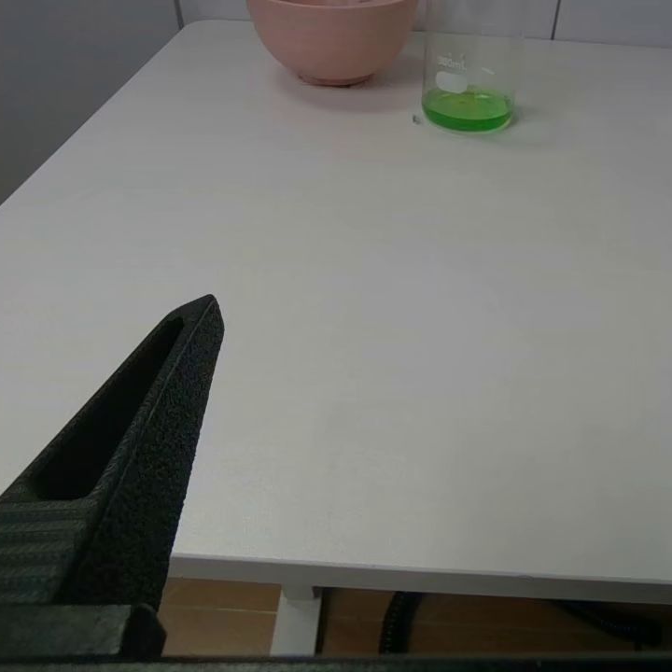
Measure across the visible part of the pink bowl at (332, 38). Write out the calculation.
Actual size ≈ 11.8 cm
Edge pixels: (263, 42), (404, 42)
Size in the image = 404 - 263 = 141 px
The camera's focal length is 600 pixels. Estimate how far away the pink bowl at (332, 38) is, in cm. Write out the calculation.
Distance from the camera = focal length * actual size / size in the image = 600 * 11.8 / 141 = 50.2 cm
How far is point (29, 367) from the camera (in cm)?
28.1
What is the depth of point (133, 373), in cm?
9.6
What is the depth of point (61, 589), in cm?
6.4
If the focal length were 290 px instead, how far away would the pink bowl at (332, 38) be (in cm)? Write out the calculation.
Distance from the camera = focal length * actual size / size in the image = 290 * 11.8 / 141 = 24.3 cm
